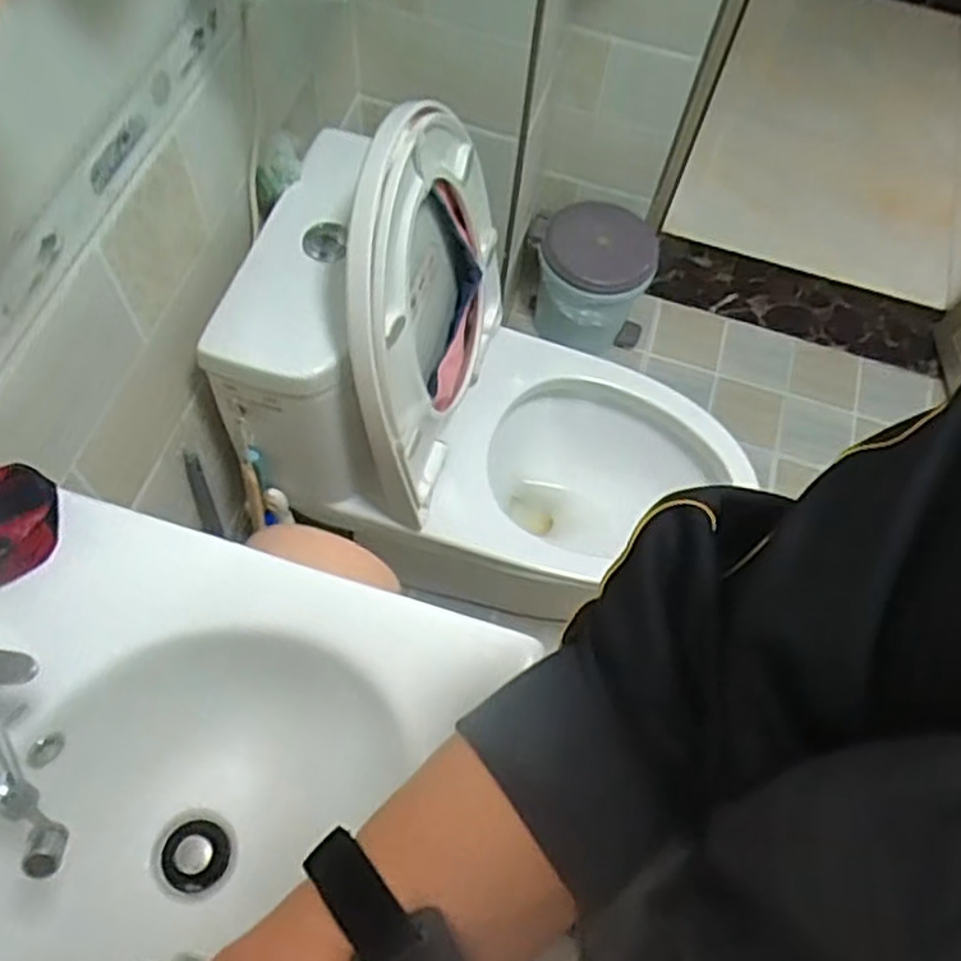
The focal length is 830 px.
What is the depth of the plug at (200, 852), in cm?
72.3
